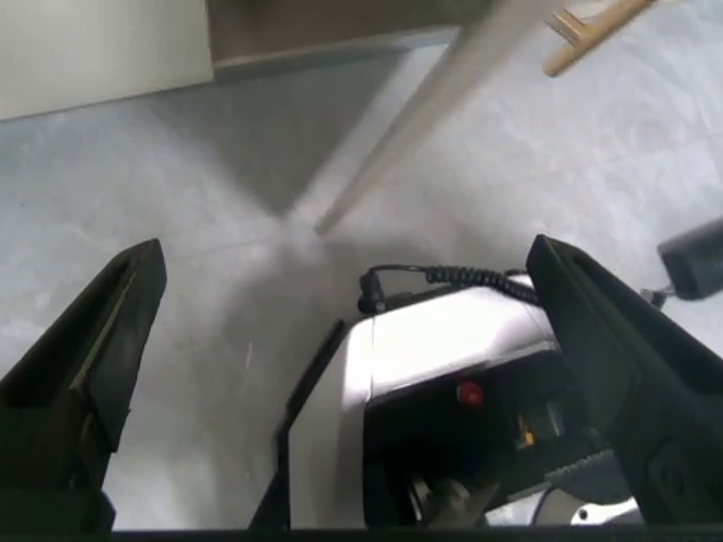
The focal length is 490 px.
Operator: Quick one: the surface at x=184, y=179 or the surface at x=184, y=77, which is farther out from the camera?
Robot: surface at x=184, y=179
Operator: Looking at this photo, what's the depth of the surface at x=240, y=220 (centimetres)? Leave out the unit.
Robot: 78.8
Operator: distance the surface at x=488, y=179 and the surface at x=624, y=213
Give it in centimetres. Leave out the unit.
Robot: 27.8
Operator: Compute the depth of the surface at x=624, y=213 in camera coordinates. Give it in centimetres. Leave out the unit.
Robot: 97.0
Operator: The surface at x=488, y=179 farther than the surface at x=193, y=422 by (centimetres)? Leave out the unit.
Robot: 16.5
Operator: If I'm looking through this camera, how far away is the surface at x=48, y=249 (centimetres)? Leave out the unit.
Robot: 71.2
